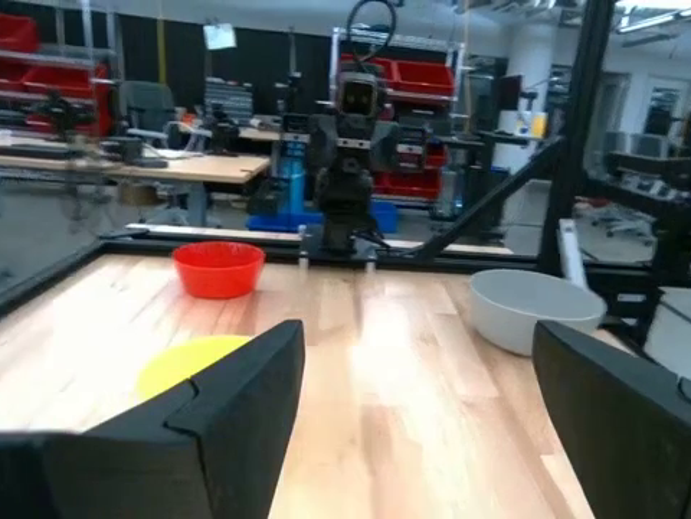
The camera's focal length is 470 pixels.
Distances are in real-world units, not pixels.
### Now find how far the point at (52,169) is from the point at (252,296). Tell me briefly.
They're about 1746 millimeters apart.

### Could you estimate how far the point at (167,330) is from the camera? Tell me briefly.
505 millimeters, roughly.

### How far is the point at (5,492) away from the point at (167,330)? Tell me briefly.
Best guess: 497 millimeters.

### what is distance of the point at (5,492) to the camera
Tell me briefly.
It's 38 millimeters away.

